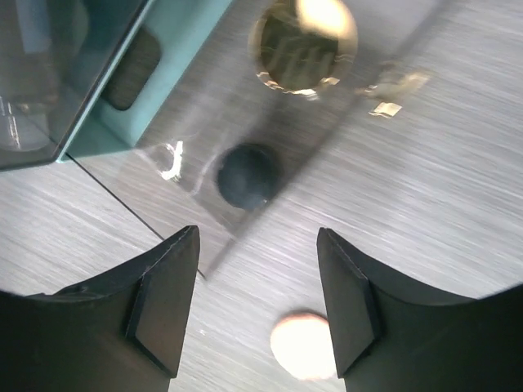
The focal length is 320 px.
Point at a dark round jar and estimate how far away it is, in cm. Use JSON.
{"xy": [248, 175], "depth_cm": 22.1}
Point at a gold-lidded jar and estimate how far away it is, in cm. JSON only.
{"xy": [304, 41], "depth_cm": 17.2}
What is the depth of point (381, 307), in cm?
7.1
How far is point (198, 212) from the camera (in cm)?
27.8
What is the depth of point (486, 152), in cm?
21.8
